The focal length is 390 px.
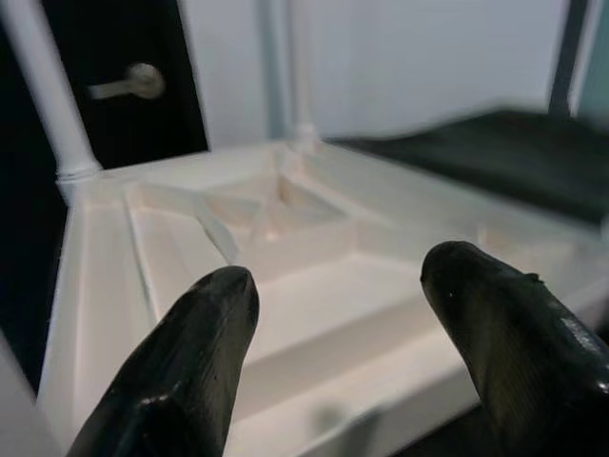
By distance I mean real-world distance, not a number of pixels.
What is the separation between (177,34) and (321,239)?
51.0cm

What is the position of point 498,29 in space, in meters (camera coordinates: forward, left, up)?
(0.818, -0.396, 0.421)

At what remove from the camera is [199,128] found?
2.327 ft

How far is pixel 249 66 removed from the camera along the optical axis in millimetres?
698

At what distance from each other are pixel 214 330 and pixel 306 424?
129 mm

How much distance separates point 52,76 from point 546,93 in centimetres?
99.1

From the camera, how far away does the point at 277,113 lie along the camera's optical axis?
0.735m

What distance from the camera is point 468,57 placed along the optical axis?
0.822 m

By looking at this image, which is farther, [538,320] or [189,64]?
[189,64]

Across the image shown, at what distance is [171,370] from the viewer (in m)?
0.061

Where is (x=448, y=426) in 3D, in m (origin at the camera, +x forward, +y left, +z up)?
(0.178, -0.063, -0.092)

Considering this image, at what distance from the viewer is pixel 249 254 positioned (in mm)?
316

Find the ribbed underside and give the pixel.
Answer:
(284,257)

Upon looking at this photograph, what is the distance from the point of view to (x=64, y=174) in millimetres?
466

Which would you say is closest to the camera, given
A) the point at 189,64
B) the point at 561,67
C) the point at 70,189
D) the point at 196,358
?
the point at 196,358

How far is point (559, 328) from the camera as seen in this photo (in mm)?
63

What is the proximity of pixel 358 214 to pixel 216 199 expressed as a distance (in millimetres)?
166

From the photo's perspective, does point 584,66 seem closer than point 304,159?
No
